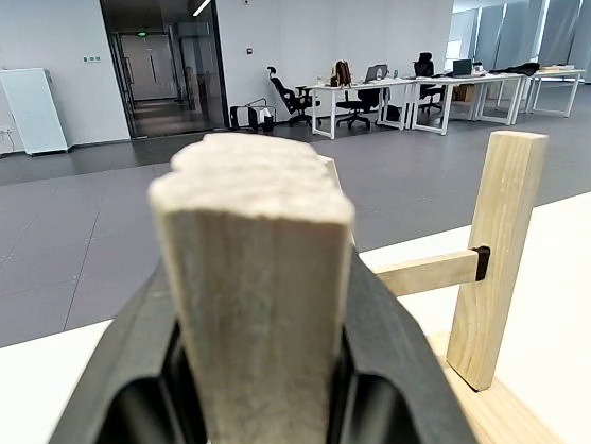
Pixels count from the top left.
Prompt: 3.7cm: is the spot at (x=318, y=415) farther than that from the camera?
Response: yes

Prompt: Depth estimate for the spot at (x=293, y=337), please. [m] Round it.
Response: around 0.06m

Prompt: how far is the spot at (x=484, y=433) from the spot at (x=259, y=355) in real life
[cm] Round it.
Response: around 27cm

